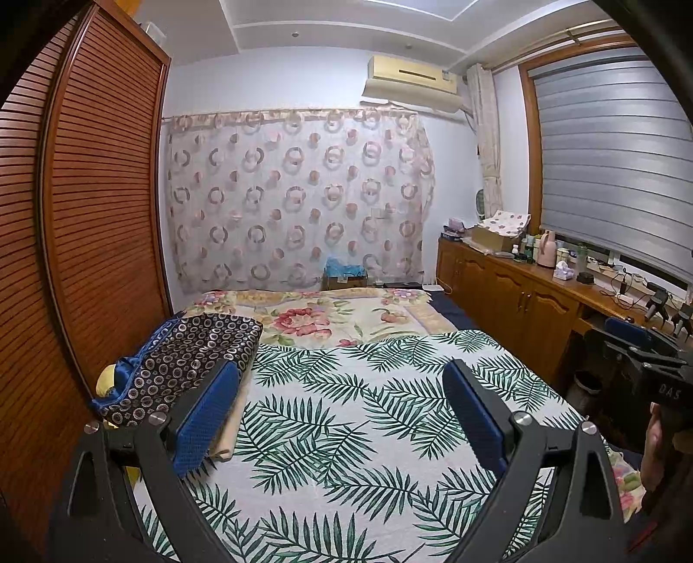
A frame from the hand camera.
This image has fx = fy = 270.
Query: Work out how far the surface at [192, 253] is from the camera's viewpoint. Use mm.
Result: 2004 mm
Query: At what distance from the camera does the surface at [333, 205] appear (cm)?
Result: 208.4 cm
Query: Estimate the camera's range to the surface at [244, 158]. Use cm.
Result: 182.9 cm
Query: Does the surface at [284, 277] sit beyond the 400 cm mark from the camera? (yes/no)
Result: no
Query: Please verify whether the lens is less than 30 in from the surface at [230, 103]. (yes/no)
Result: no
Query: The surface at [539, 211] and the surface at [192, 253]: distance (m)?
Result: 2.813 m
